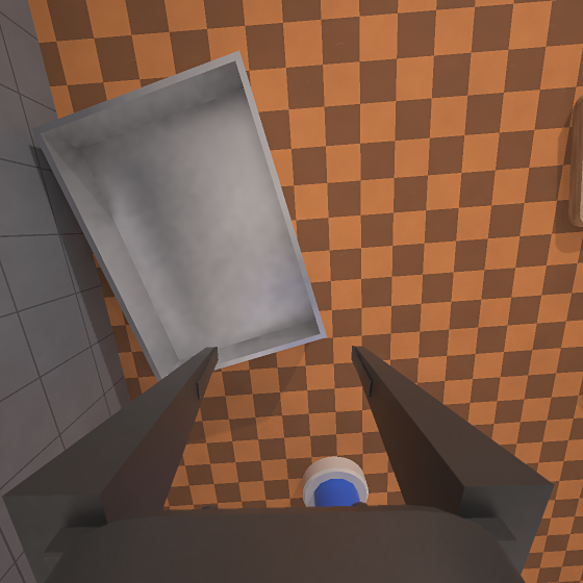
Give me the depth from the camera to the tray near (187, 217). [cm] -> roughly 28.0 cm
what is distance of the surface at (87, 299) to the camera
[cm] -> roughly 28.0 cm
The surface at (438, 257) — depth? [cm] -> roughly 29.6 cm
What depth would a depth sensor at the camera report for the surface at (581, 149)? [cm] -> roughly 26.1 cm
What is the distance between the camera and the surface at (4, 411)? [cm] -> roughly 19.4 cm
